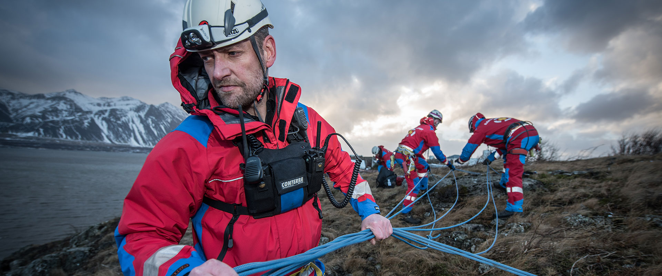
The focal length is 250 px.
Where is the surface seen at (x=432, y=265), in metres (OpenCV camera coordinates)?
(1.32, 1.66, 3.20)

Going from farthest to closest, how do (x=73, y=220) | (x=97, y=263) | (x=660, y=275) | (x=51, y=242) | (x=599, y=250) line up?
(x=73, y=220) > (x=51, y=242) > (x=97, y=263) > (x=599, y=250) > (x=660, y=275)

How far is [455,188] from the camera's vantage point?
6742 millimetres

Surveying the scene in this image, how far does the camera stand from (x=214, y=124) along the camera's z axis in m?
1.39

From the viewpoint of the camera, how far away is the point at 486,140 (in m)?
6.14

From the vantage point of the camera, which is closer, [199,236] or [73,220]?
[199,236]

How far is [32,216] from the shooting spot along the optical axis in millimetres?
30578

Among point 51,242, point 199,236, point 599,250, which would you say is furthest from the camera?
point 51,242

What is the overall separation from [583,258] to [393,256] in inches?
84.5

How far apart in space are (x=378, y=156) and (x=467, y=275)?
7.79 meters

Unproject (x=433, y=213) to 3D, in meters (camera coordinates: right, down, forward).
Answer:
(2.50, 1.83, 6.00)

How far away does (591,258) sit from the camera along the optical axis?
9.16 feet

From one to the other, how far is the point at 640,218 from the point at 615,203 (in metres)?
1.30

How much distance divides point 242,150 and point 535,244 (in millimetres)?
3869

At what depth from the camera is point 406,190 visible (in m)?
8.70

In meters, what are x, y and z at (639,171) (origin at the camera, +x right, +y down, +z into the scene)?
(7.04, 0.77, 5.59)

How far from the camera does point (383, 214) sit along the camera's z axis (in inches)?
266

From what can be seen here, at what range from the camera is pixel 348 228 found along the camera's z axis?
5855mm

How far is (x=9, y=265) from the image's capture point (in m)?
9.88

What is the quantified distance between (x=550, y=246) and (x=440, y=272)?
1.43 meters

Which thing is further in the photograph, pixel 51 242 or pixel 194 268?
pixel 51 242

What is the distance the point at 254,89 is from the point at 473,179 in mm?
7662
